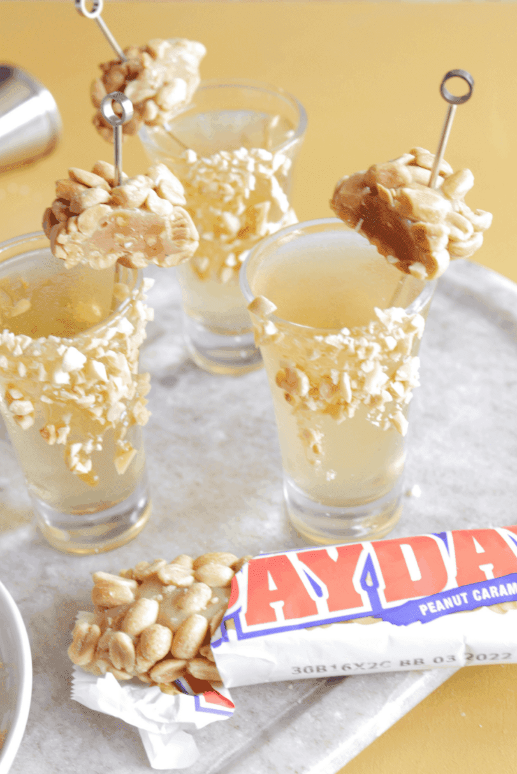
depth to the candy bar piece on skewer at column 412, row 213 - 32.0 cm.
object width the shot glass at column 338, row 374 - 4.4 cm.
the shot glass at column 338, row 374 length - 9.3 cm.
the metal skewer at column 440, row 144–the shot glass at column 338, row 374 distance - 6.7 cm.
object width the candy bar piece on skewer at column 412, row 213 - 4.0 cm.
